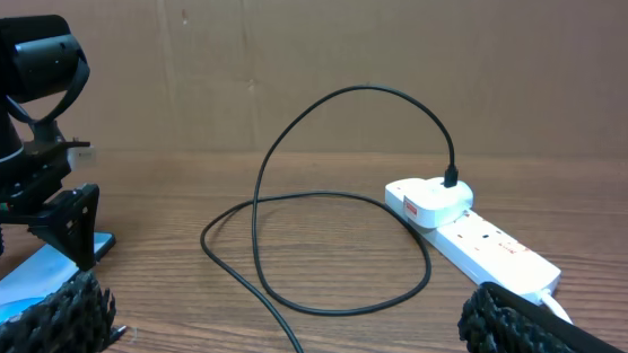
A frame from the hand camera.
<question>Tell me by how much the point at (68, 117) is farther from the camera than the point at (22, 168). (in centimetres) Format: JSON</question>
<answer>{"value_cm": 36}</answer>
<question>Tell me by how much the point at (58, 274) is farther from the camera than the point at (288, 332). (in centimetres) Format: JSON</question>
<answer>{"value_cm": 8}</answer>
<question>Tell me by how much the point at (298, 293) is farther from the camera than the point at (411, 349). (in centimetres) Format: JSON</question>
<answer>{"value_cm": 5}</answer>
<question>dist the point at (411, 349) to the point at (179, 347)? (in centimetres) Format: JSON</question>
<answer>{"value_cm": 18}</answer>
<question>Is the point at (179, 347) more than 70 cm from where the picture was taken? Format: JSON</question>
<answer>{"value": false}</answer>
<question>Compute the norm of the vector from the point at (288, 332) to the point at (22, 168). (in centimetres) Format: JSON</question>
<answer>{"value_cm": 26}</answer>
<question>Estimate, in the real 3D scene, the distance from the point at (58, 274) to the point at (68, 117). (in centimetres) Format: JSON</question>
<answer>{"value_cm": 42}</answer>
